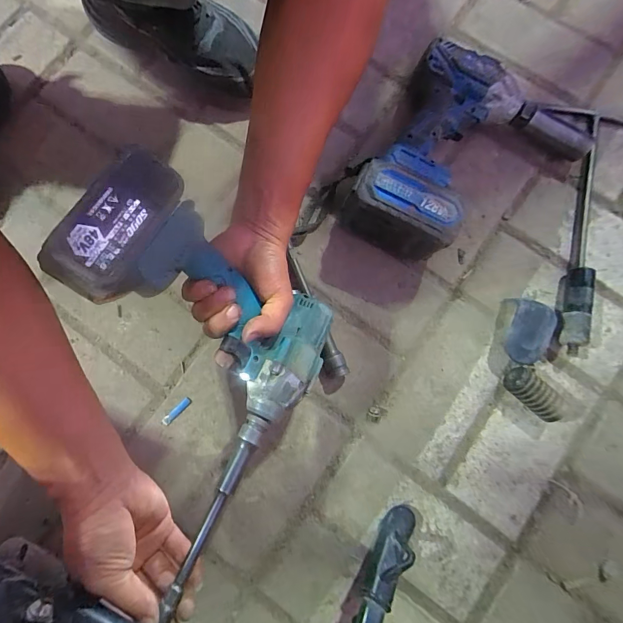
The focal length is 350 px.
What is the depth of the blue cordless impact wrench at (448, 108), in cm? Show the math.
Opposite edges: (503, 66), (392, 254)
Real span across the line of sight: about 25.2 cm
Apparent span = sqrt((503 - 392)^2 + (254 - 66)^2) = 218 px
Depth = focal length * real span / apparent span = 350 * 25.2 / 218 = 40.5 cm
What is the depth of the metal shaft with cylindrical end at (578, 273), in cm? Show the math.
Opposite edges: (594, 137), (576, 354)
Real span across the line of sight: about 26.0 cm
Apparent span = sqrt((594 - 576)^2 + (354 - 137)^2) = 218 px
Depth = focal length * real span / apparent span = 350 * 26.0 / 218 = 41.7 cm
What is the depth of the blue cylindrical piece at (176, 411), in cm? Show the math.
Opposite edges: (162, 424), (190, 398)
Real span across the line of sight: about 4.3 cm
Apparent span = sqrt((190 - 162)^2 + (424 - 398)^2) = 38 px
Depth = focal length * real span / apparent span = 350 * 4.3 / 38 = 39.6 cm
